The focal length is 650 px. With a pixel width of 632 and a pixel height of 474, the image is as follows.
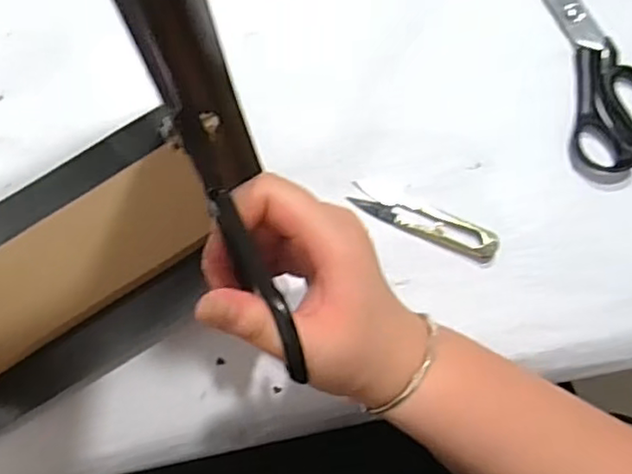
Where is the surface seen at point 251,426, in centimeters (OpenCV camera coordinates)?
(-4.3, 12.6, 41.6)

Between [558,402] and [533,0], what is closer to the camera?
[558,402]

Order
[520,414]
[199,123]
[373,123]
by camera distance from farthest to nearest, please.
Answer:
[373,123]
[520,414]
[199,123]

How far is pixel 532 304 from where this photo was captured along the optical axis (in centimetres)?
44.3

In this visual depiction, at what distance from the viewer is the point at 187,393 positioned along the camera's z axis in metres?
0.41

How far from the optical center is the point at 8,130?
1.514ft

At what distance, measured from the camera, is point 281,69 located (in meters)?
0.46

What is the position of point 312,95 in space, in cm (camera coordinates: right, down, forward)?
(-0.3, -9.7, 46.2)

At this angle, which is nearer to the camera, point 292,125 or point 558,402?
point 558,402

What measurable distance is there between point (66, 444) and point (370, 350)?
0.23 m

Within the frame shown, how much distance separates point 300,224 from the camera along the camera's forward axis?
30.0cm

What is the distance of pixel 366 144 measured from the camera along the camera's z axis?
17.97 inches

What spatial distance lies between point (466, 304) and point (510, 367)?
7.7 cm

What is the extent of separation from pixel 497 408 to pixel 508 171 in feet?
0.58

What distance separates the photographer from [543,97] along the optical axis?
461 mm

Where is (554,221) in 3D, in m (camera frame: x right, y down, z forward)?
(0.160, -0.009, 0.450)

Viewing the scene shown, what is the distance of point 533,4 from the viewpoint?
482mm

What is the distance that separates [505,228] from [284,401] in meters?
0.19

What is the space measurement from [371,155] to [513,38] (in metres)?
0.13

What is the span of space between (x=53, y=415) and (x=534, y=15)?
1.408ft

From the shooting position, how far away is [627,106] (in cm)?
46.1

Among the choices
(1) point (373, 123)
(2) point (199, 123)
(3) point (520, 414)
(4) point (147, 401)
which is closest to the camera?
(2) point (199, 123)

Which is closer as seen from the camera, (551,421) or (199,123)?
(199,123)
